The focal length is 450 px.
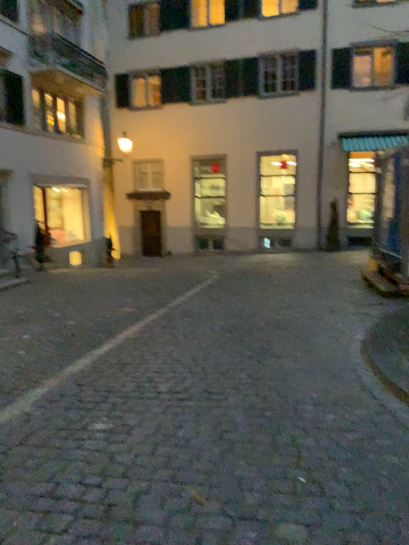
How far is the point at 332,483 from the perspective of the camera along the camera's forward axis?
232 centimetres

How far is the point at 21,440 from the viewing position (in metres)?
2.86

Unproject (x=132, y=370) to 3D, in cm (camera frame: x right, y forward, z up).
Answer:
(-65, 413, -95)

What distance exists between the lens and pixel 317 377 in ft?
12.4

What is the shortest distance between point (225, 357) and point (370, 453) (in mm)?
1951

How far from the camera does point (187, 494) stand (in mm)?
2248

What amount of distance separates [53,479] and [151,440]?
617 mm

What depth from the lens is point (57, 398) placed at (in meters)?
3.54

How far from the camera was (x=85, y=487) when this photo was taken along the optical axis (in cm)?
233

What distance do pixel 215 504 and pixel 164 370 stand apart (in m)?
1.99

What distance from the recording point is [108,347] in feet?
16.1

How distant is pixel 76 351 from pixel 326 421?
2824 mm

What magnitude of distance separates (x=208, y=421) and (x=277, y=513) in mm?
1007

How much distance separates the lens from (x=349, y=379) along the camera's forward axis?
370cm

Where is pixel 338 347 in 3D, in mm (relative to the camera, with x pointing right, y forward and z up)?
(1343, 4512, -801)

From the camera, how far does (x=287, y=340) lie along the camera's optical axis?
15.8 feet

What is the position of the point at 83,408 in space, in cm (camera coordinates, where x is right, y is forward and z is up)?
(-88, 332, -104)
